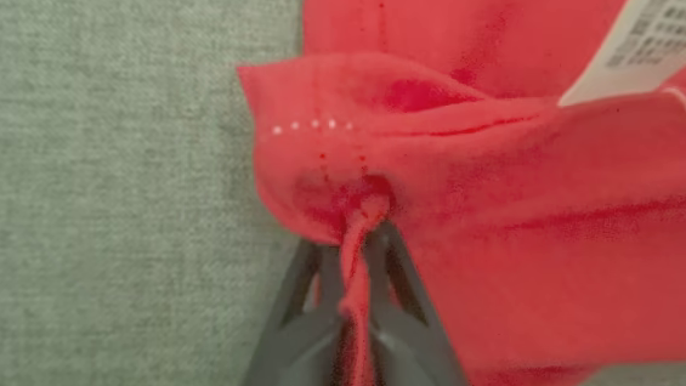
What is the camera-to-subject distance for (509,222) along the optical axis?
116 mm

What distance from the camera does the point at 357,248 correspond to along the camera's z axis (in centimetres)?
9.1

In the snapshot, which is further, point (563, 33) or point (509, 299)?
point (563, 33)

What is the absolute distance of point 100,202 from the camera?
4.00 inches

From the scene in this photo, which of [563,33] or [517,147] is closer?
[517,147]

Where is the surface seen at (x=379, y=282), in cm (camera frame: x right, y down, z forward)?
(0.6, 1.3, 8.6)

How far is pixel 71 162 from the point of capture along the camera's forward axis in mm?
103

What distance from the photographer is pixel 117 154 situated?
105 millimetres

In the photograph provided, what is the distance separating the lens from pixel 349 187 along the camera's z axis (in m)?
0.10

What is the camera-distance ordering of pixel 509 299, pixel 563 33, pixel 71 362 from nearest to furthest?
1. pixel 71 362
2. pixel 509 299
3. pixel 563 33

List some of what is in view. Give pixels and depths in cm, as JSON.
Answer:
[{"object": "white care label", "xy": [674, 17], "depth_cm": 9.8}]

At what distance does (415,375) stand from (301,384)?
0.046 feet

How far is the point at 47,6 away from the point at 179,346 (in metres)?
0.07

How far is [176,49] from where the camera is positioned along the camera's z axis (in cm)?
11.5

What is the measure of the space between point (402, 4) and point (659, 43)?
2.08 inches

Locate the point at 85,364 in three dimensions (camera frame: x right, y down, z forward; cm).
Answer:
(-4.2, 2.8, 9.3)

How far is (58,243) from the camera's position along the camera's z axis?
9.8 cm

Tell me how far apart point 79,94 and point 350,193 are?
54 mm
